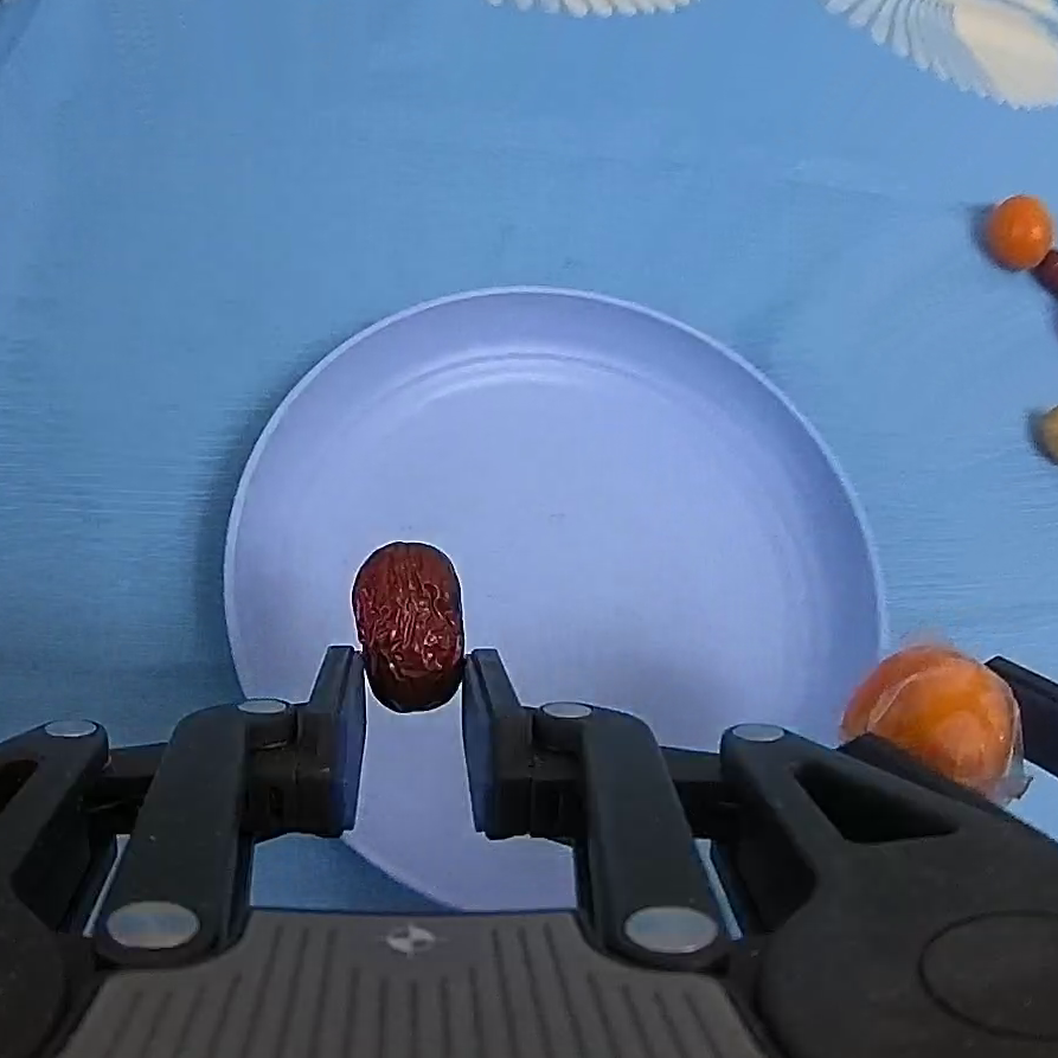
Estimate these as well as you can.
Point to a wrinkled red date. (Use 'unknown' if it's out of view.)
(x=409, y=639)
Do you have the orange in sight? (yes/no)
Yes
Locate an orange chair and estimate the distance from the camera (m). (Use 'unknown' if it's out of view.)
unknown
